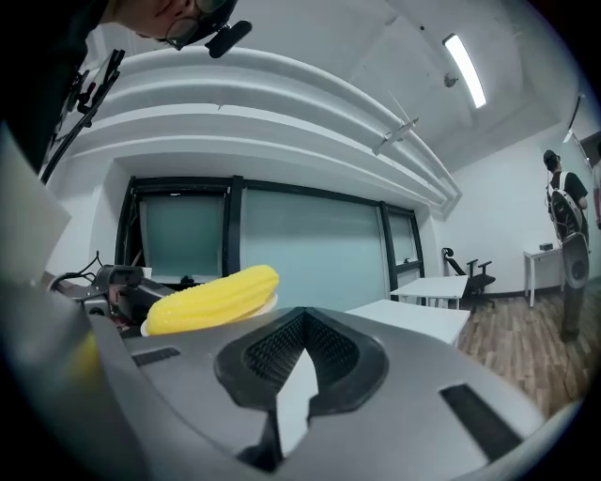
How far from the camera would you say the surface at x=249, y=250 is in centimeters? Answer in a sentence.
I'd estimate 102.8 centimeters.

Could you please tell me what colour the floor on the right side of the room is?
Greyish brown

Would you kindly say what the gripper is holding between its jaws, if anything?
The gripper does not appear to be holding anything between its jaws.

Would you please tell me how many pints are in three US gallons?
24 US pints

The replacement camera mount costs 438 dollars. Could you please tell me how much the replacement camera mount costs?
The replacement camera mount costs 438 dollars.

depth check: the surface at x=353, y=141 vs the surface at x=174, y=271, which is farther
Answer in a sentence.
The surface at x=353, y=141 is farther.

Is the surface at x=341, y=264 more remote from the camera than the table at x=413, y=317?
yes

If I drew a straight line from the table at x=413, y=317 to the surface at x=420, y=313, how long would it be in centimeters? Answer in a sentence.
The distance is about 5.9 centimeters.

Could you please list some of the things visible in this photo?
Corn-like yellow object, windows, white tables, office chair, people, ceiling light

